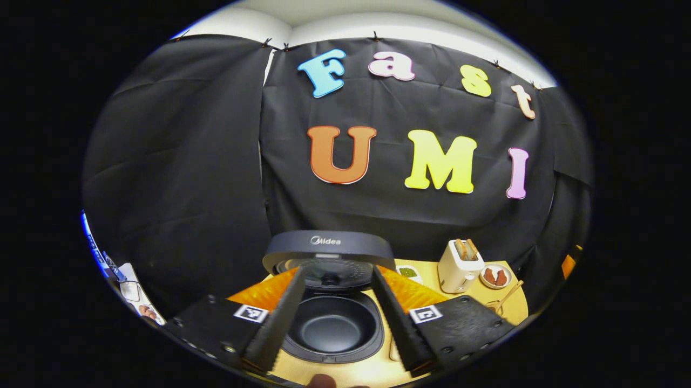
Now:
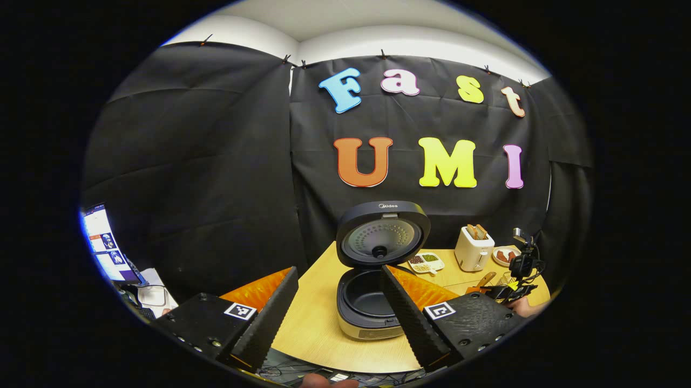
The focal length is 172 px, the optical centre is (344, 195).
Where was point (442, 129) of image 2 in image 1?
[439, 121]
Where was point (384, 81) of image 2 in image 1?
[372, 63]
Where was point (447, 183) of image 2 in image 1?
[438, 186]
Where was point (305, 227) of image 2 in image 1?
[276, 223]
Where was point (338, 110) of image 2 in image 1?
[316, 94]
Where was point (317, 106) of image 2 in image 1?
[294, 91]
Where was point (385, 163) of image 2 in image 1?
[366, 157]
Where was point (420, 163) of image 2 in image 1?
[408, 160]
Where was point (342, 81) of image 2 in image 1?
[324, 62]
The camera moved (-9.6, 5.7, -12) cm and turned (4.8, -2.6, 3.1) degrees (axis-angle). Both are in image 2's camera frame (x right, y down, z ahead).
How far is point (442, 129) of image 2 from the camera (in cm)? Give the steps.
Same point in image 1: (439, 121)
Lens distortion: too large to triangulate
Depth by eye ≈ 73.8 cm
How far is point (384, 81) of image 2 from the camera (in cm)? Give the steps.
Same point in image 1: (372, 63)
Lens distortion: too large to triangulate
Depth by eye ≈ 75.2 cm
